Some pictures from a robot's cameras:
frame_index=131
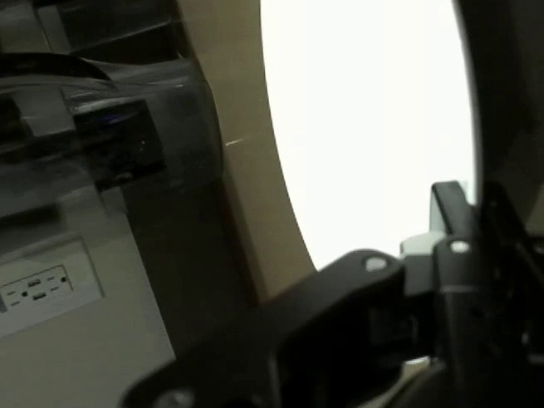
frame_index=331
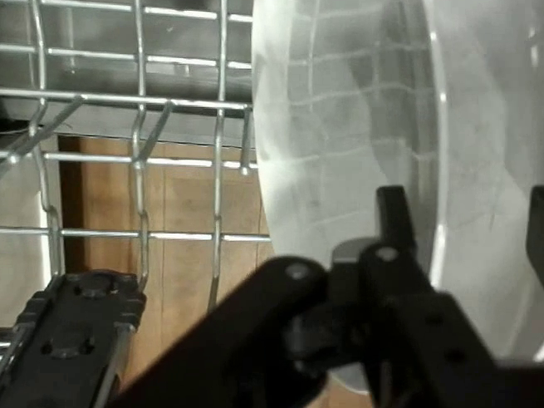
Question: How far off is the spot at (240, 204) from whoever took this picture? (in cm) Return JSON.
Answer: {"value_cm": 100.4}

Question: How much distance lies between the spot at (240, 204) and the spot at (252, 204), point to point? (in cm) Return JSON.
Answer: {"value_cm": 2.0}

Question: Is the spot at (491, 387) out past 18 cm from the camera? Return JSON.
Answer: {"value": false}

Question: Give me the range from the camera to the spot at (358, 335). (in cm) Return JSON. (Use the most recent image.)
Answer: {"value_cm": 12.0}

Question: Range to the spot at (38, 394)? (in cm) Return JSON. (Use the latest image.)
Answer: {"value_cm": 28.5}

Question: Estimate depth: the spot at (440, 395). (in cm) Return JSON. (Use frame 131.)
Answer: {"value_cm": 8.6}

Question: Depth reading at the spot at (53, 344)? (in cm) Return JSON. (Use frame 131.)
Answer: {"value_cm": 76.9}

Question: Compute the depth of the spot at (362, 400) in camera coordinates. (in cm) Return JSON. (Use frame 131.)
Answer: {"value_cm": 12.0}

